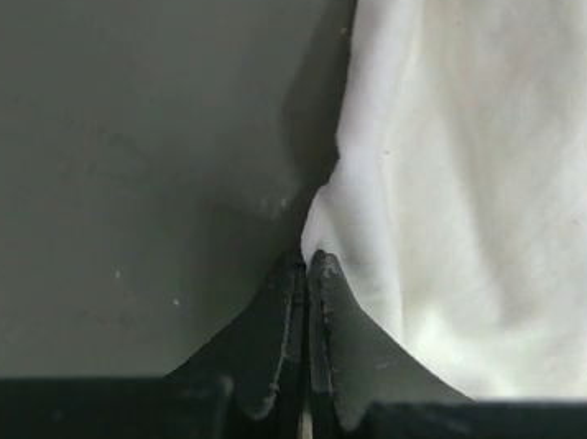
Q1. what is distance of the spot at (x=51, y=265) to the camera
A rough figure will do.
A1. around 13 cm

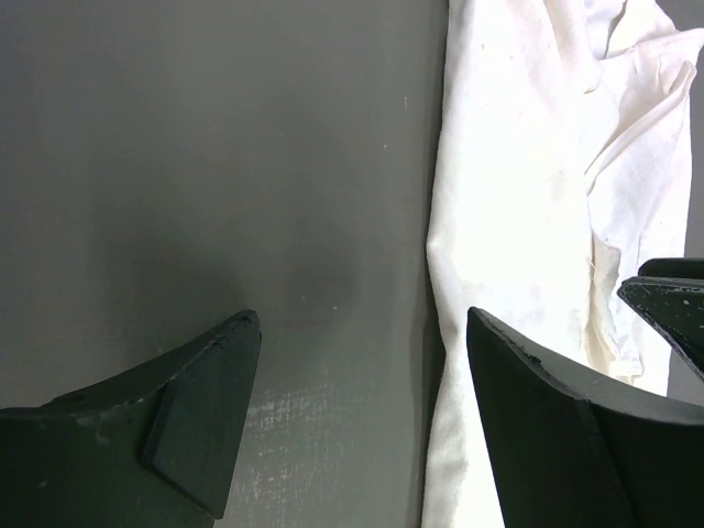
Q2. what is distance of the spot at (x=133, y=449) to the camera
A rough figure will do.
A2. around 7 cm

